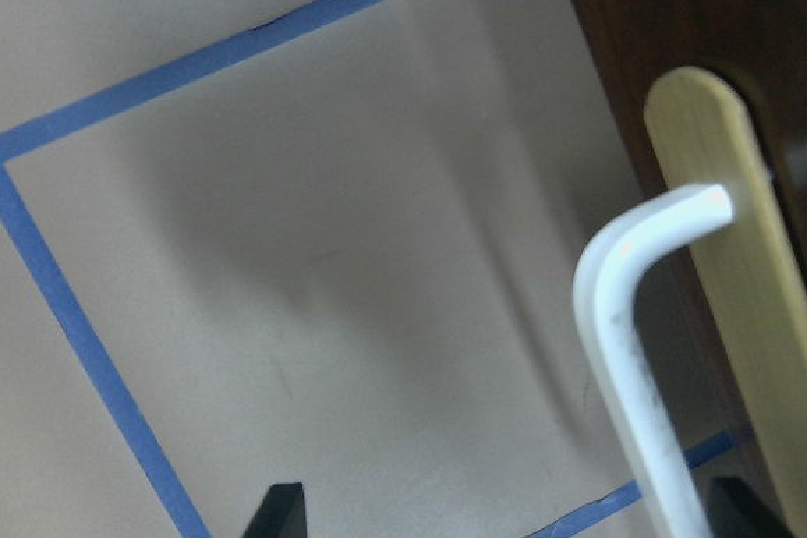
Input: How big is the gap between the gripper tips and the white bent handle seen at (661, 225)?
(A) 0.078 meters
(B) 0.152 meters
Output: A
